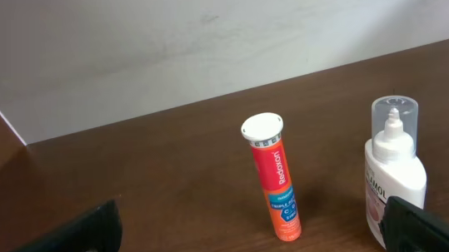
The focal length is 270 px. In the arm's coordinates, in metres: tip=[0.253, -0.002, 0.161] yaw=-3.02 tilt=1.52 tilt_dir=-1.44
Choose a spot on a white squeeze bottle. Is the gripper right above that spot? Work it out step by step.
White squeeze bottle: pixel (395, 171)
Going straight down, the gripper lands: below the image
Gap right in the image ~ 0.089 m
Gap up in the image ~ 0.088 m
Image right, in the arm's axes = (cos(yaw), sin(yaw)) = (cos(-3.02), sin(-3.02)) = (-0.993, -0.121)
Image up, in the arm's axes = (-sin(yaw), cos(yaw)) = (0.121, -0.993)
Move = gap right * image right + gap up * image up = 0.089 * (-0.993, -0.121) + 0.088 * (0.121, -0.993) = (-0.078, -0.098) m
New position = tip + move = (0.253, -0.002) + (-0.078, -0.098) = (0.175, -0.100) m
Distance to move = sqrt((-0.078)**2 + (-0.098)**2) = 0.125 m
Lined up (within 0.02 m)? 0.125 >= 0.02, so no
